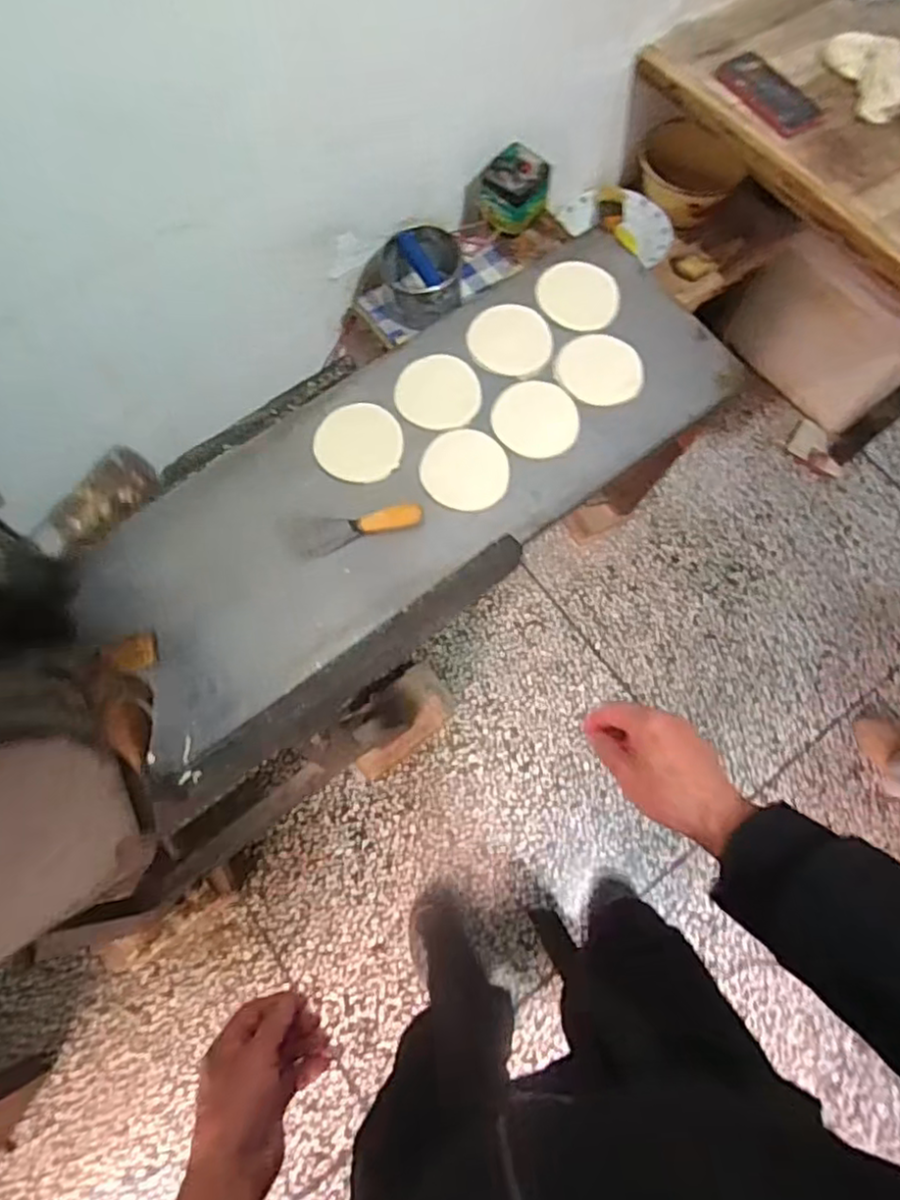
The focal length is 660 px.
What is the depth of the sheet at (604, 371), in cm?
94.2
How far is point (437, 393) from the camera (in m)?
0.915
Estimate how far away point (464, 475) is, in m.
0.899
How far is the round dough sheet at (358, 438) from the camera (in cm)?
90.3
